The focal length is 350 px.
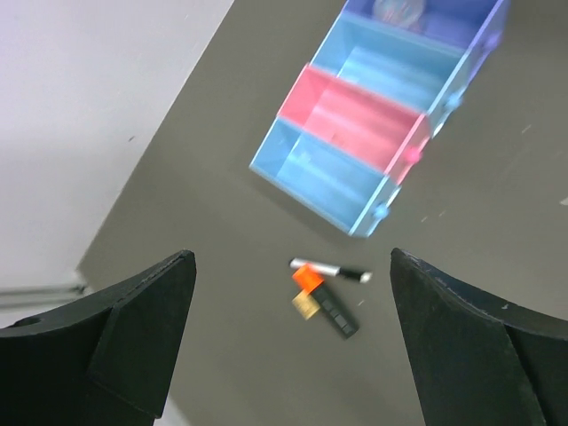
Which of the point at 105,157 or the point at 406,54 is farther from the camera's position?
the point at 105,157

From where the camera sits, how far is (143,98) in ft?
1.926

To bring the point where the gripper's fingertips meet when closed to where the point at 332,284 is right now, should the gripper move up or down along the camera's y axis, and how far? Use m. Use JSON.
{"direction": "down", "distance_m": 0.074}

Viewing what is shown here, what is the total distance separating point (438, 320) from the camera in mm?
98

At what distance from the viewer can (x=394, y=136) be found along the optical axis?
446 millimetres

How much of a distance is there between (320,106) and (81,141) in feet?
1.263

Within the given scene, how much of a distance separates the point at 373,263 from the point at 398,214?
0.069 m

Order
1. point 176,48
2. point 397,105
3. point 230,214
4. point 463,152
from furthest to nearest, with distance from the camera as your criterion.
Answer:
point 176,48 > point 230,214 > point 463,152 > point 397,105

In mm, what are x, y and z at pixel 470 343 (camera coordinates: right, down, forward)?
(43, 30, 80)

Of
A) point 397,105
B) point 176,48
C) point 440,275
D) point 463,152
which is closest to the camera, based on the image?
point 440,275

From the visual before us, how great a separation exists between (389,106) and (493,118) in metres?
0.125

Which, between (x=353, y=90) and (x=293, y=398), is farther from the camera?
(x=293, y=398)

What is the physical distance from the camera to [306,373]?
456mm

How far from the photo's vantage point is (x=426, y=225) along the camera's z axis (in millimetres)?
420

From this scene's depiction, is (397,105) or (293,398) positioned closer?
(397,105)

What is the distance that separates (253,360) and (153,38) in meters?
0.514

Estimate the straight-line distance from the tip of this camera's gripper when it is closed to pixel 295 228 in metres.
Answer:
0.343

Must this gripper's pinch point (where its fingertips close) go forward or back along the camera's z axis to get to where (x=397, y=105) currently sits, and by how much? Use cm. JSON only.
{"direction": "forward", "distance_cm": 23.3}

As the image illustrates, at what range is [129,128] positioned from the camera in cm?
59.8

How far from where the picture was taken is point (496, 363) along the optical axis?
0.229 ft

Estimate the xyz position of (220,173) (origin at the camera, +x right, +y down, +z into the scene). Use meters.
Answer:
(-0.110, -0.065, 0.564)

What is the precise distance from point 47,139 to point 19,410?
0.569m

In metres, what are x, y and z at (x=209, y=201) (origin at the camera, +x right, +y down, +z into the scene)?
(-0.128, -0.020, 0.565)

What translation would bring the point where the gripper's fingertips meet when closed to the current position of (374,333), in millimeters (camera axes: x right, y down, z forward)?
(105, 129, 278)

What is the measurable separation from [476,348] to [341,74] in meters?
0.475

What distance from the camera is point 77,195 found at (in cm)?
59.9

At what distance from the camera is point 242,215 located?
0.534 m
